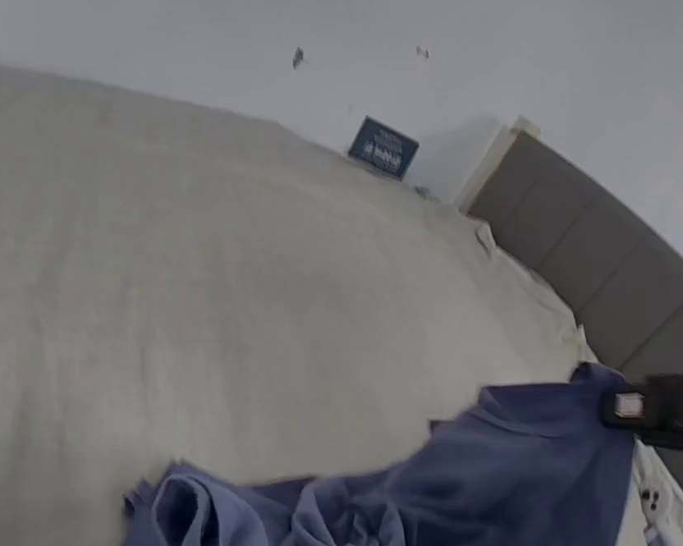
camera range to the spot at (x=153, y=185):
51cm
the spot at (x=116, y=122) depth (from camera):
64cm
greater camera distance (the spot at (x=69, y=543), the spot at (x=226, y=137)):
The spot at (x=226, y=137)
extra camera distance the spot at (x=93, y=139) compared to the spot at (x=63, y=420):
32cm
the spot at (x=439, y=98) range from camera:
120cm
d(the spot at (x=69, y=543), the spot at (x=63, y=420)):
8cm
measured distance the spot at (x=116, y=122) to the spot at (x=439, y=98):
85cm
